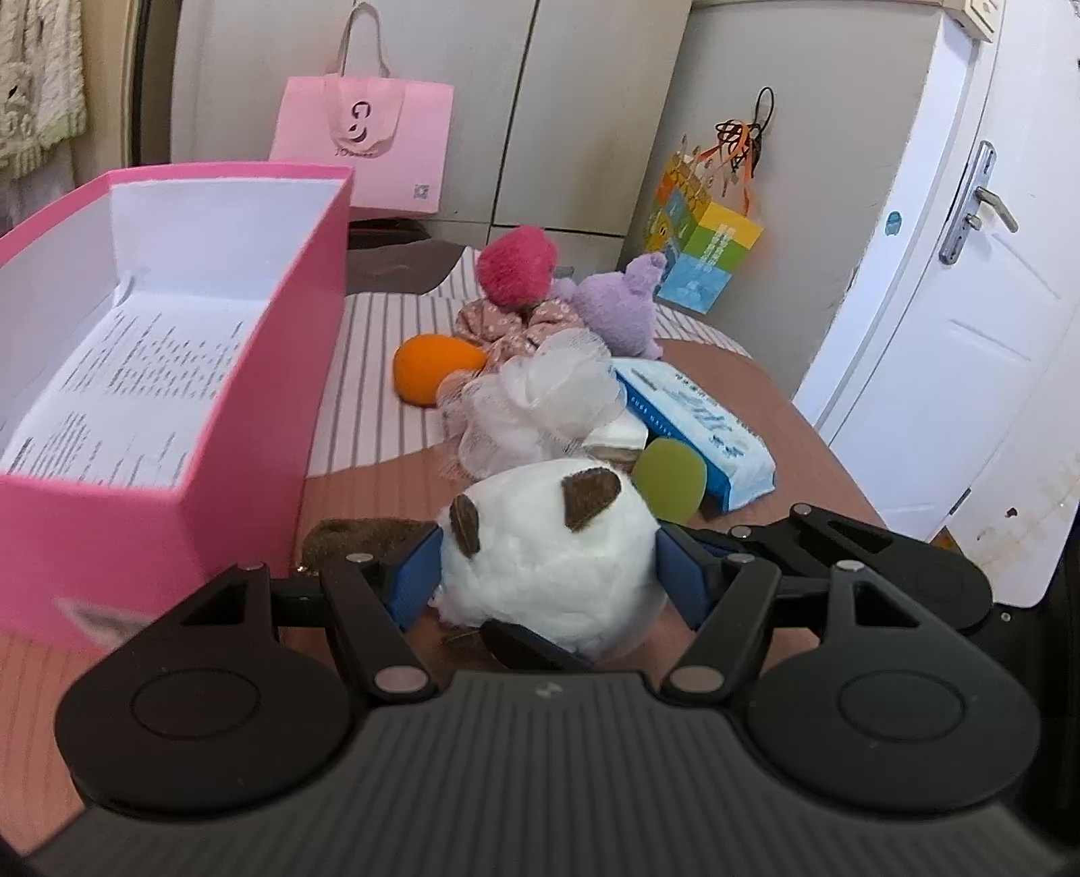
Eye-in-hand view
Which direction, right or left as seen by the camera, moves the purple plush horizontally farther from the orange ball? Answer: right
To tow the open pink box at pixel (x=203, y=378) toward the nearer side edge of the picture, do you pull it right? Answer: no
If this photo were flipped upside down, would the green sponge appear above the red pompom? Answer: yes
